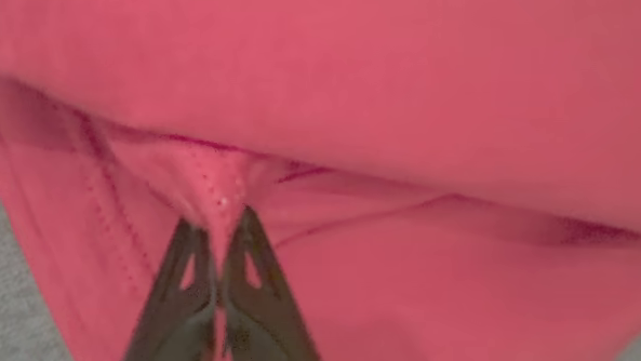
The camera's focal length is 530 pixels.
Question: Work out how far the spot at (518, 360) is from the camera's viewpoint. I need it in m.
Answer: ~0.131 m.

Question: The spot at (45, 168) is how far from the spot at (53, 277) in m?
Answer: ~0.023 m.

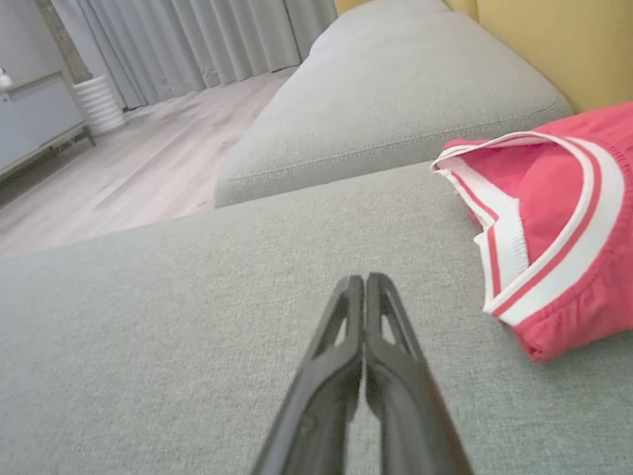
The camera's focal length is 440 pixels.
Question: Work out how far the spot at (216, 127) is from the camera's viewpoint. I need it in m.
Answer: ~2.578 m.

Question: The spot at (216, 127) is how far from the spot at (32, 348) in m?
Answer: ~2.377 m.

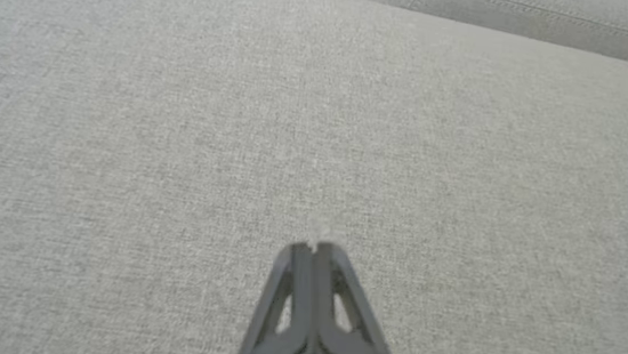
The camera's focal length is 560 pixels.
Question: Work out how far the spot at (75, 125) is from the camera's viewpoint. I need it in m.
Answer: ~0.225 m.

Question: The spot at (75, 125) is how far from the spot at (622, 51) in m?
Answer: ~0.586 m.

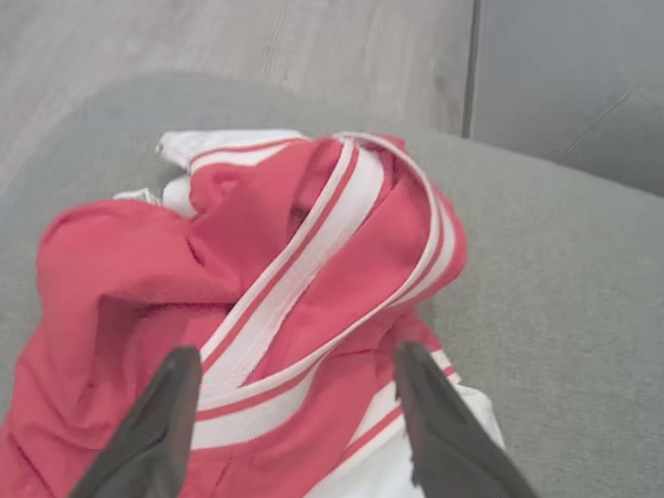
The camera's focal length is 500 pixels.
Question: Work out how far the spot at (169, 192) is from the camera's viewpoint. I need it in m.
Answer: ~0.242 m.

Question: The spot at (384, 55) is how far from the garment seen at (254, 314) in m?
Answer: ~0.892 m.

